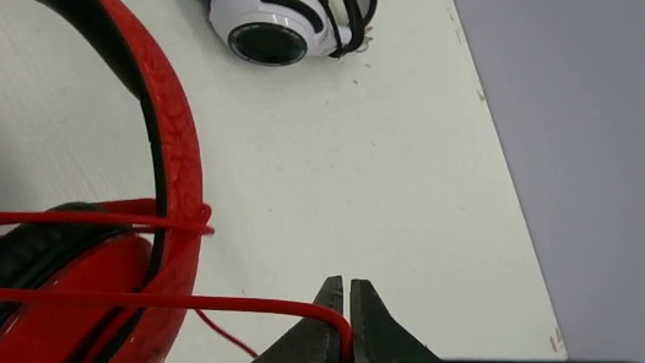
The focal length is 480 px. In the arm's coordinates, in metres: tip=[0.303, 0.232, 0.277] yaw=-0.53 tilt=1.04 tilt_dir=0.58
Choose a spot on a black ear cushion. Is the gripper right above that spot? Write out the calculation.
Black ear cushion: pixel (34, 249)
Spot straight below the gripper: (124, 248)
Gap right in the image ~ -0.077 m
Gap up in the image ~ 0.011 m
Image right, in the arm's axes = (cos(yaw), sin(yaw)) = (cos(-0.53), sin(-0.53)) = (0.863, -0.506)
Image up, in the arm's axes = (-sin(yaw), cos(yaw)) = (0.506, 0.863)
Move = gap right * image right + gap up * image up = -0.077 * (0.863, -0.506) + 0.011 * (0.506, 0.863) = (-0.061, 0.048) m
Target = tip + move = (0.303, 0.232) + (-0.061, 0.048) = (0.242, 0.280) m
Length of the move = sqrt((-0.061)**2 + 0.048**2) = 0.078 m
Lined up (within 0.02 m)? 0.078 >= 0.02, so no
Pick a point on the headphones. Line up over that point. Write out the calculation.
Headphones: pixel (272, 15)
Spot straight below the gripper: (124, 248)
Gap right in the image ~ 0.085 m
Gap up in the image ~ 0.178 m
Image right, in the arm's axes = (cos(yaw), sin(yaw)) = (cos(-0.53), sin(-0.53)) = (0.863, -0.506)
Image up, in the arm's axes = (-sin(yaw), cos(yaw)) = (0.506, 0.863)
Move = gap right * image right + gap up * image up = 0.085 * (0.863, -0.506) + 0.178 * (0.506, 0.863) = (0.163, 0.111) m
Target = tip + move = (0.303, 0.232) + (0.163, 0.111) = (0.466, 0.343) m
Length of the move = sqrt(0.163**2 + 0.111**2) = 0.197 m
Already lined up (within 0.02 m)? 0.197 >= 0.02, so no
